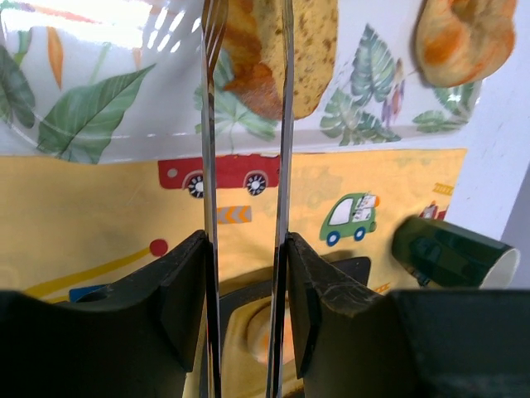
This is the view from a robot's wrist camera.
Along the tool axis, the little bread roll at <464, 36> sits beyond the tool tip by 21 cm.
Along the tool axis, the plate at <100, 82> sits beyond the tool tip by 8 cm.
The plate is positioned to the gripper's left.
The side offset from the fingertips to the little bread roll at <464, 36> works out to 19 cm right.
